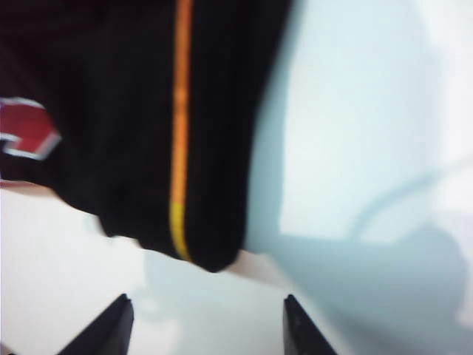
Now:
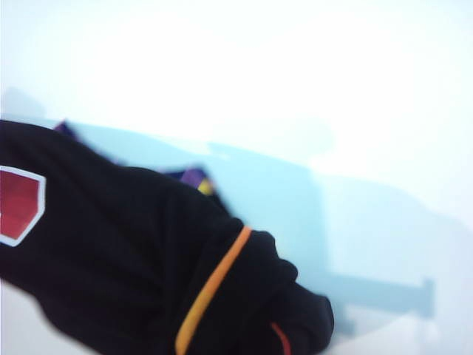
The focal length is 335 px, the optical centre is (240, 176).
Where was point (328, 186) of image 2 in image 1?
out of view
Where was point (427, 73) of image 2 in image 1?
out of view
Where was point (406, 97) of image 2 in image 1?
out of view
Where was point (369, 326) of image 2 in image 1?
[313, 79]
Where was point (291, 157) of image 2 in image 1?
out of view
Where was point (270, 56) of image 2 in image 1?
out of view
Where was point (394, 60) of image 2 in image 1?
out of view
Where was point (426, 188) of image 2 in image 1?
out of view
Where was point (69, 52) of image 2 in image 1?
out of view
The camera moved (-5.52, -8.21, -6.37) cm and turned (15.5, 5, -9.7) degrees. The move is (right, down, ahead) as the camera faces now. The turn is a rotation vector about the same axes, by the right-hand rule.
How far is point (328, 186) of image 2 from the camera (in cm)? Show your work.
In image 1: out of view, so can't triangulate
Estimated depth ≈ 21.3 cm
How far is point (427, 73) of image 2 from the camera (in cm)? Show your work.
In image 1: out of view, so can't triangulate
Estimated depth ≈ 19.9 cm
